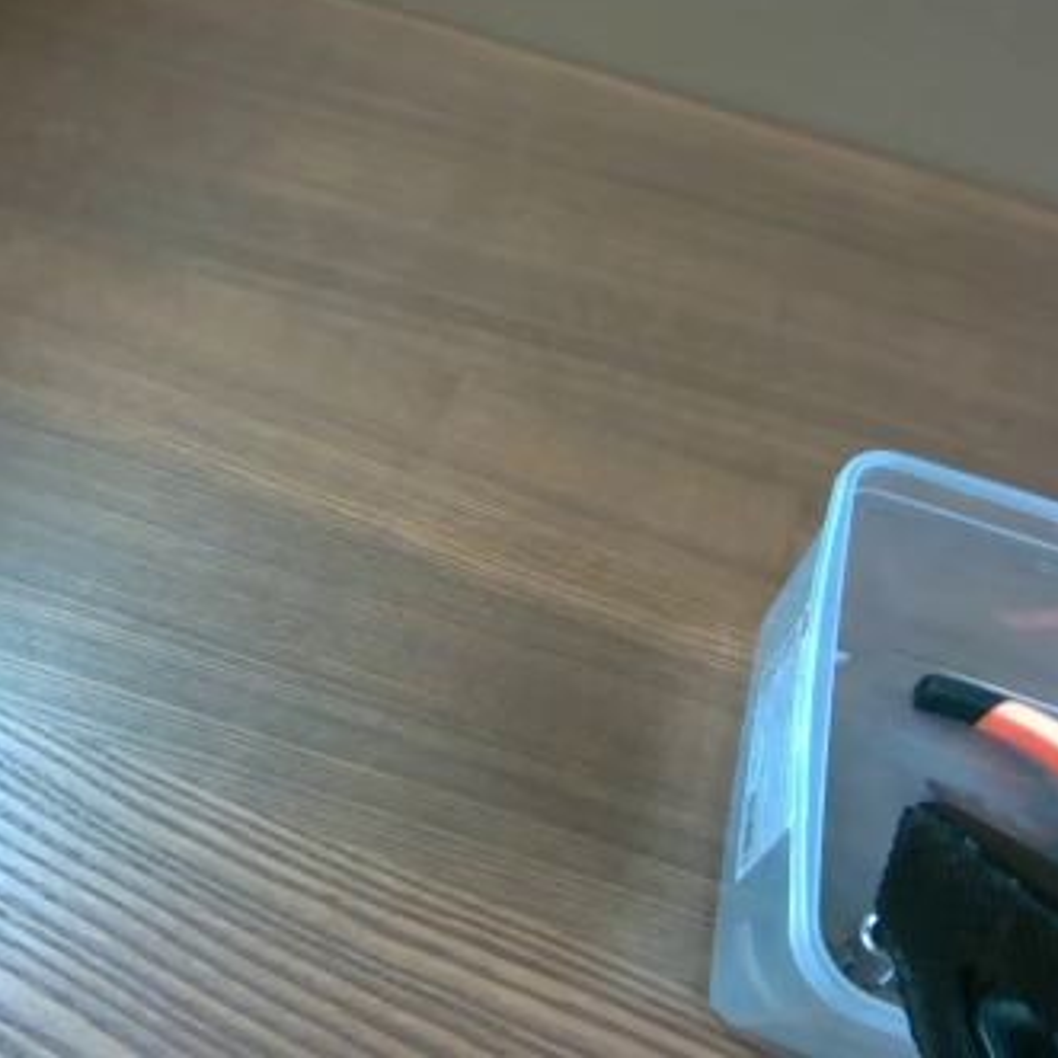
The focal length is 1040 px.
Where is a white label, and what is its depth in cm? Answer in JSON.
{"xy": [775, 807], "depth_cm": 30.6}
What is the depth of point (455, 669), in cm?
39.6
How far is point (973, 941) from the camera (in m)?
0.082
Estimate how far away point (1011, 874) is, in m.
0.078
